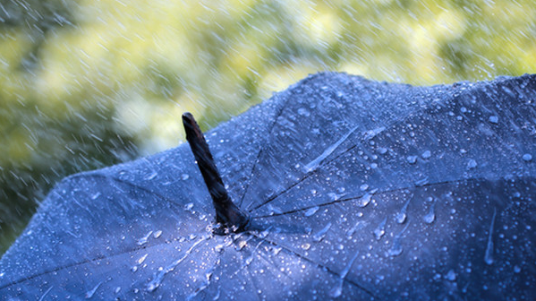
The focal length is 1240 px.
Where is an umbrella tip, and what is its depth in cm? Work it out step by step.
Pixel: (214, 180)
Endpoints: (184, 113), (236, 231)
Apparent size = sqrt((236 - 184)^2 + (231 - 113)^2) = 129 px
Actual size: about 7.0 cm
Distance from the camera = focal length * actual size / apparent size = 1240 * 7.0 / 129 = 67.3 cm
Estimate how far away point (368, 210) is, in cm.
67.0
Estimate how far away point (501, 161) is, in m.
0.689
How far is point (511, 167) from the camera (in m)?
0.684
